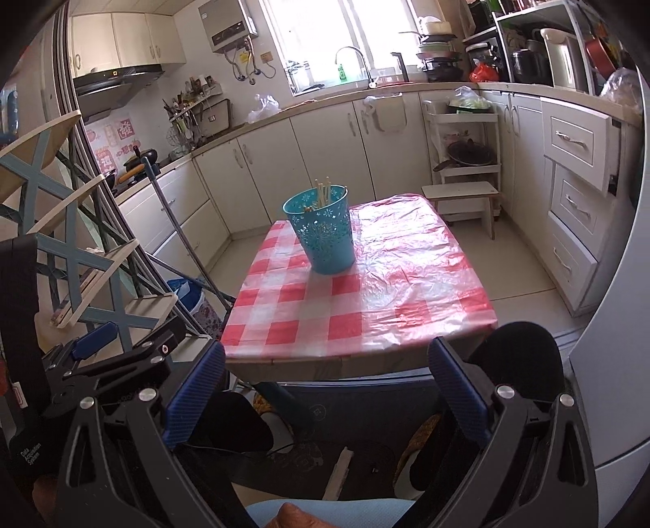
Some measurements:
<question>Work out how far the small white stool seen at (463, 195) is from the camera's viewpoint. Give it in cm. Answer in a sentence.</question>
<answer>The distance between the lens and the small white stool seen at (463, 195) is 100.4 cm.</answer>
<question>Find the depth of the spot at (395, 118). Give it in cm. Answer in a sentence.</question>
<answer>From the viewpoint of this photo, the spot at (395, 118) is 107.5 cm away.</answer>
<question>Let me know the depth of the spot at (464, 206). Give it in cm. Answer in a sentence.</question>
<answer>The camera is separated from the spot at (464, 206) by 106.4 cm.</answer>
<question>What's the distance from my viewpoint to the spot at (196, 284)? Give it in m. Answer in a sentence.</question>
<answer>The range from the camera to the spot at (196, 284) is 0.943 m.</answer>
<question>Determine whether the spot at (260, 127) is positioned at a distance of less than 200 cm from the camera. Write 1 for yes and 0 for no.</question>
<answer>1</answer>
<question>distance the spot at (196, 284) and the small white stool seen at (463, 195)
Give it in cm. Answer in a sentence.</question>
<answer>The real-world distance between the spot at (196, 284) and the small white stool seen at (463, 195) is approximately 125.5 cm.</answer>
